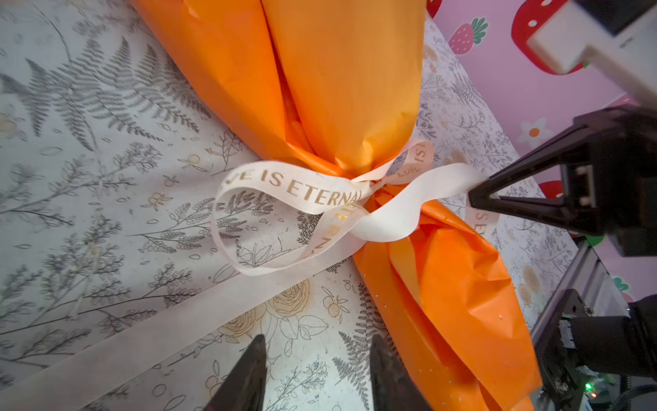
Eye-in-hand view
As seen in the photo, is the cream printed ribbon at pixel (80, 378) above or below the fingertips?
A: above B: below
B
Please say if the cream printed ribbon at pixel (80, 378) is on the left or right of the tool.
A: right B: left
B
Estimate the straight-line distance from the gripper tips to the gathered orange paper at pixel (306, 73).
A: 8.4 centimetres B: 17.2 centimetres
B
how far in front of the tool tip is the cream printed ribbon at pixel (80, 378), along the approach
1.3 centimetres.
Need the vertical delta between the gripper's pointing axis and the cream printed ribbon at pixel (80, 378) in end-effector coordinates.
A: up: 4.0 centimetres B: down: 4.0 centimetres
B
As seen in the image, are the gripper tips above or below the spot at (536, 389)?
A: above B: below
A
